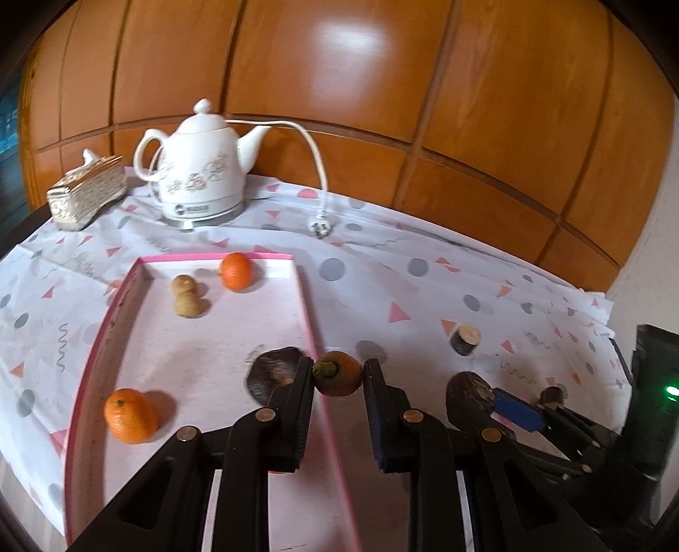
- Determine the distance from the spot at pixel (180,186) to the spot at pixel (405,355).
A. 18.9 cm B. 36.1 cm
- B. 36.1 cm
- Is the pink-rimmed white tray seen at (304,325) more distant from the camera than 54 cm?
A. Yes B. No
- B. No
- Say the depth of the spot at pixel (196,285).
A. 40.9 cm B. 23.5 cm C. 71.1 cm
- B. 23.5 cm
- In terms of depth, which comes first from the camera: the orange carrot seen at (338,374) or the spot at pixel (403,156)?
A. the spot at pixel (403,156) B. the orange carrot seen at (338,374)
- B. the orange carrot seen at (338,374)
- Checking: how far is the spot at pixel (339,137) from my camera right now?
A. 40.3 cm B. 79.5 cm
- A. 40.3 cm
- How far away does the spot at pixel (180,186) sit from the point where this was shot?
A. 57.2 cm B. 29.8 cm
- B. 29.8 cm
- If I'm looking through this camera, how far away is the spot at pixel (423,384)?
A. 119.2 cm B. 68.4 cm C. 22.5 cm D. 39.2 cm
- C. 22.5 cm
- Give me the depth of the spot at pixel (301,437).
A. 12.5 cm B. 7.6 cm
- B. 7.6 cm
